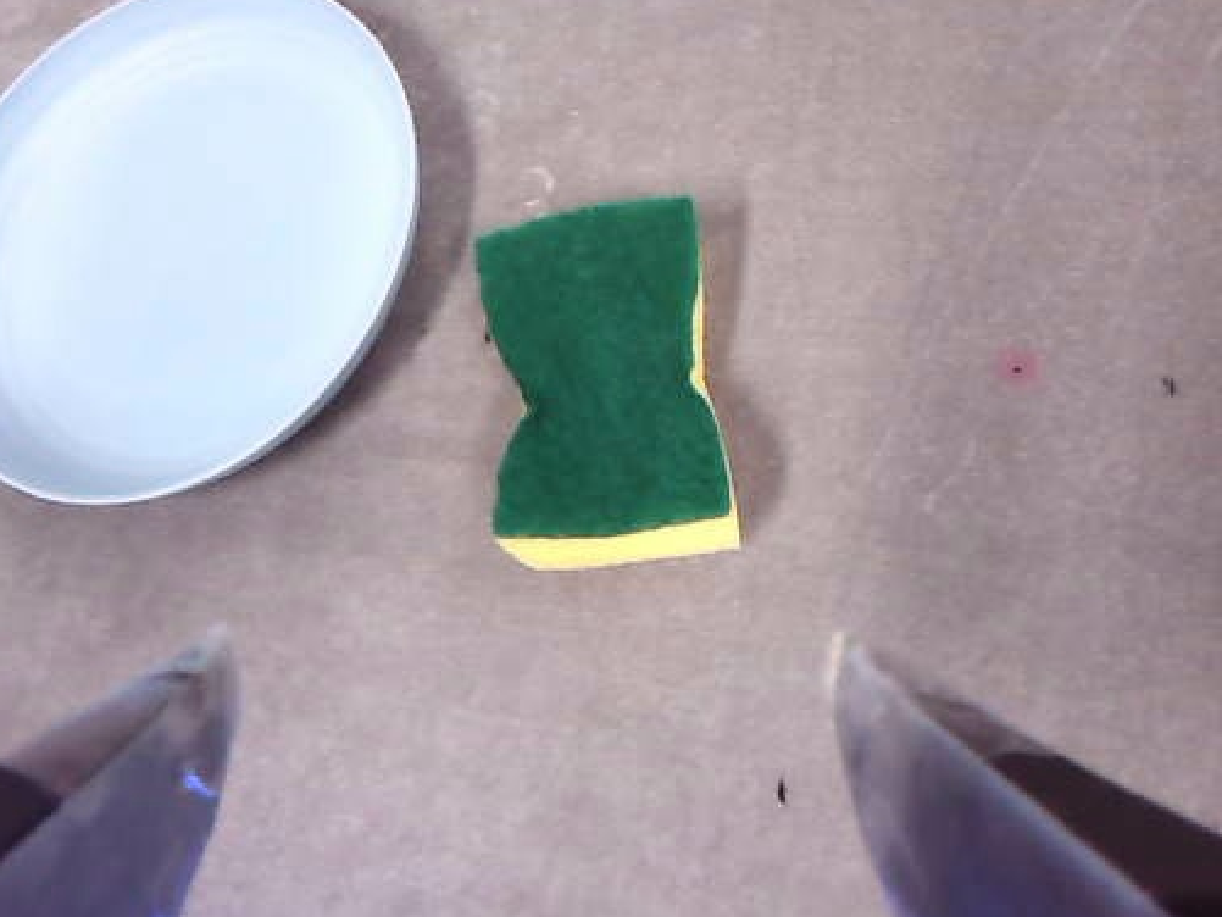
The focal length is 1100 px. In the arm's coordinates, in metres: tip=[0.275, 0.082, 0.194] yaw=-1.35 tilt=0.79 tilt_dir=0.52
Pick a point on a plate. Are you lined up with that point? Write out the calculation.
Plate: pixel (169, 237)
Spot straight below the gripper: (723, 789)
Error right in the image: about -0.192 m
Error up in the image: about 0.196 m
Image right, in the arm's axes = (cos(yaw), sin(yaw)) = (cos(-1.35), sin(-1.35)) = (0.219, -0.976)
Image up, in the arm's axes = (-sin(yaw), cos(yaw)) = (0.976, 0.219)
Move = error right * image right + error up * image up = -0.192 * (0.219, -0.976) + 0.196 * (0.976, 0.219) = (0.149, 0.230) m
Target = tip + move = (0.275, 0.082) + (0.149, 0.230) = (0.424, 0.312) m
Distance to move = sqrt(0.149^2 + 0.230^2) = 0.274 m
Lined up (within 0.02 m)? 0.274 >= 0.02, so no
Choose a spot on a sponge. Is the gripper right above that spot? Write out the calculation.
Sponge: pixel (613, 474)
Spot straight below the gripper: (723, 789)
Error right in the image: about -0.021 m
Error up in the image: about 0.079 m
Image right, in the arm's axes = (cos(yaw), sin(yaw)) = (cos(-1.35), sin(-1.35)) = (0.219, -0.976)
Image up, in the arm's axes = (-sin(yaw), cos(yaw)) = (0.976, 0.219)
Move = error right * image right + error up * image up = -0.021 * (0.219, -0.976) + 0.079 * (0.976, 0.219) = (0.073, 0.038) m
Target = tip + move = (0.275, 0.082) + (0.073, 0.038) = (0.348, 0.120) m
Distance to move = sqrt(0.073^2 + 0.038^2) = 0.082 m
Lined up (within 0.02 m)? 0.082 >= 0.02, so no
